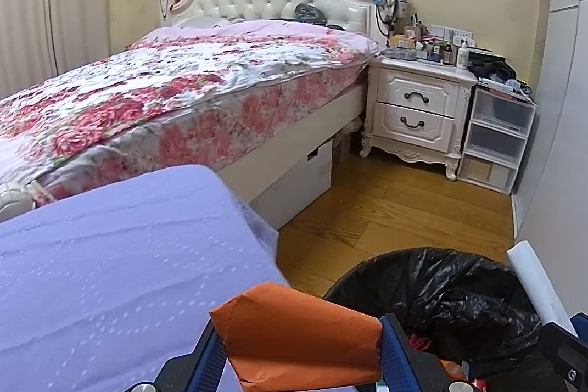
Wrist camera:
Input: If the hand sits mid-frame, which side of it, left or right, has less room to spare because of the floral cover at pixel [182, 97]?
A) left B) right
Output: A
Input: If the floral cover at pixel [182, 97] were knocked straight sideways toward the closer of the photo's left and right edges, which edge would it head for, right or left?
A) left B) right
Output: A
